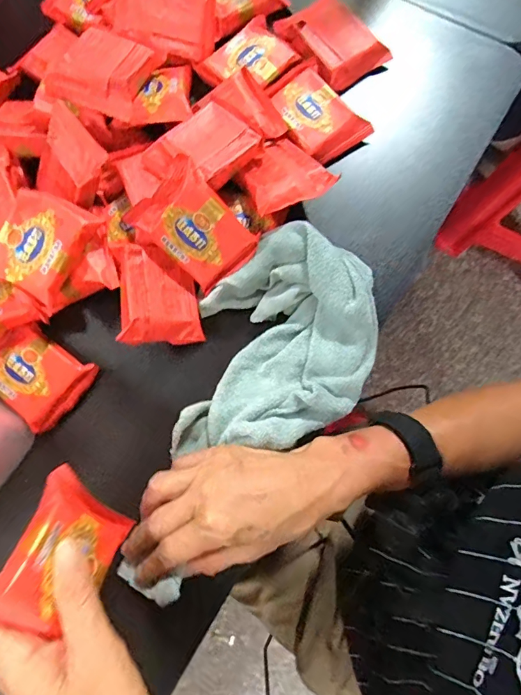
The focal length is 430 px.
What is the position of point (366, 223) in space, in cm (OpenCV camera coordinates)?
(27.0, -31.6, 110.8)

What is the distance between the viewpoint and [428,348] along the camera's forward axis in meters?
1.116

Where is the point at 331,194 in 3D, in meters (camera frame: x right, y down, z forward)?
(0.177, -0.383, 1.088)

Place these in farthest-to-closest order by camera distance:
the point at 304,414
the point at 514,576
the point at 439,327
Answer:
the point at 439,327, the point at 304,414, the point at 514,576

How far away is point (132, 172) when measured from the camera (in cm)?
34.7

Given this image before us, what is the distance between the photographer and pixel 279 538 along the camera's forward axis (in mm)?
282

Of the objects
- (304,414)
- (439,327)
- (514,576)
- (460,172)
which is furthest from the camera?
(439,327)

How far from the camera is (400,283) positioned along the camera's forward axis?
115.6 cm

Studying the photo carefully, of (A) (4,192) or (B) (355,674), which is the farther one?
(B) (355,674)

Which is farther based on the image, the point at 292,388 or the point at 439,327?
the point at 439,327

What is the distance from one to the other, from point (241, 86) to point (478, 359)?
0.962m

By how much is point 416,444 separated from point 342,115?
280 millimetres

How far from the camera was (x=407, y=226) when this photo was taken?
104.2 cm

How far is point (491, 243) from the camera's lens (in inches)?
41.22

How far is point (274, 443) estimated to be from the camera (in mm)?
315

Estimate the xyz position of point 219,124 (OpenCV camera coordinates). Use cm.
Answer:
(-3.3, -17.8, 34.5)

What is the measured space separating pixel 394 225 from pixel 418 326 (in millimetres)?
268

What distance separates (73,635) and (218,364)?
214 millimetres

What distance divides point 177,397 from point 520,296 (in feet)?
3.567

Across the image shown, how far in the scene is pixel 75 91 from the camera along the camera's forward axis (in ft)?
1.127

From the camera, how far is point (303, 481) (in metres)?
0.295

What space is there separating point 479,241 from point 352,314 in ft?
2.903

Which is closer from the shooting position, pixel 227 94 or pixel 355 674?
pixel 227 94
